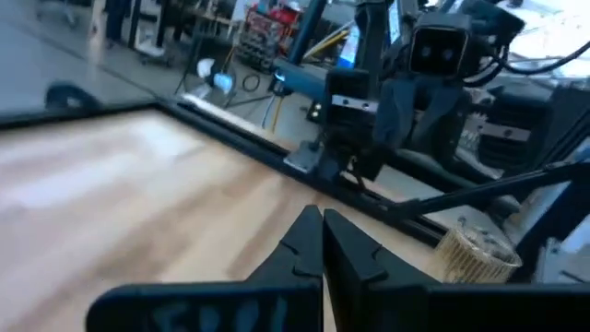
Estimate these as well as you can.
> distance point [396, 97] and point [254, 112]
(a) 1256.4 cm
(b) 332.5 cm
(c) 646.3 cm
b
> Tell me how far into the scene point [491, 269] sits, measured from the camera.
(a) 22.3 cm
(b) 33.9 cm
b
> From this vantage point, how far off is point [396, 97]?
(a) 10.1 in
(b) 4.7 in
a
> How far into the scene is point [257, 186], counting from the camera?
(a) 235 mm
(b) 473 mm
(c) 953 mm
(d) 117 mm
b
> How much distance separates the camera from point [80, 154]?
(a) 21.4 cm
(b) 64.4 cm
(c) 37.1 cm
c
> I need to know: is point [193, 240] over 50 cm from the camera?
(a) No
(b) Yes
a
